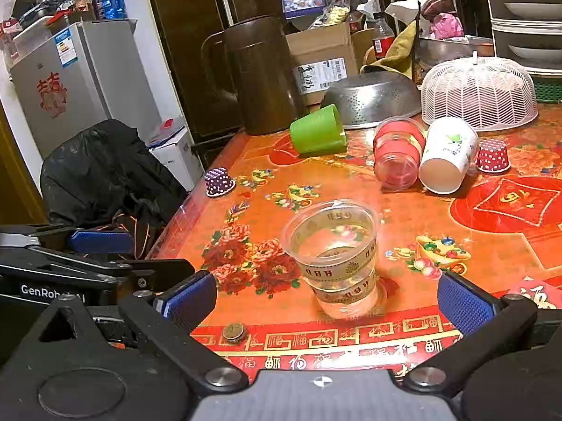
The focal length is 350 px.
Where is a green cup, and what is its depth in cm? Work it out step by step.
Location: (317, 133)
Opposite edges: (292, 143), (342, 126)
Apparent span = √((342 − 292)² + (143 − 126)²) = 53 px
Real span ≈ 8.9 cm
Distance = focal length × real span ÷ apparent span = 350 × 8.9 ÷ 53 = 58.8 cm
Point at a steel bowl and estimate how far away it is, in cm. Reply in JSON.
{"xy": [369, 98], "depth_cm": 64.9}
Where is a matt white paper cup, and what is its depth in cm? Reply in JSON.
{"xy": [450, 150], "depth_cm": 36.6}
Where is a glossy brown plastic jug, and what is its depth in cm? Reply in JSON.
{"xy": [255, 51], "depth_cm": 67.8}
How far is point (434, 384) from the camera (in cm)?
5.4
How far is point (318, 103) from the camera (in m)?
0.865
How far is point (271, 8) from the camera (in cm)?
115.1
